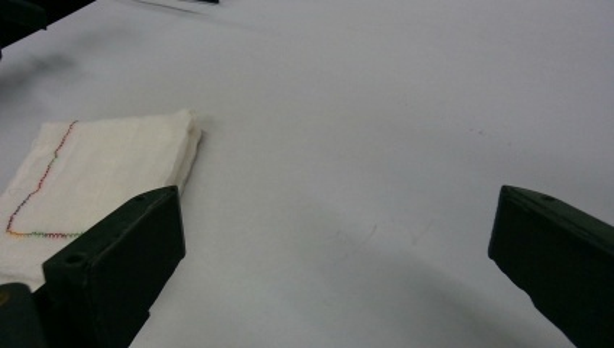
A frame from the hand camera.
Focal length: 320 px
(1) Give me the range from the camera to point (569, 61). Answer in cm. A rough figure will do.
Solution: 19 cm
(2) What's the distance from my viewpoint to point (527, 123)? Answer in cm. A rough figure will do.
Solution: 17 cm
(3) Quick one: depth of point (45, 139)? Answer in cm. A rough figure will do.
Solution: 24 cm
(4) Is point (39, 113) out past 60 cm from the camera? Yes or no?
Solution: no
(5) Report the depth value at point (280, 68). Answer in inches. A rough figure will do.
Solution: 10 in
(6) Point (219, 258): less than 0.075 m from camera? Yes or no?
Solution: no
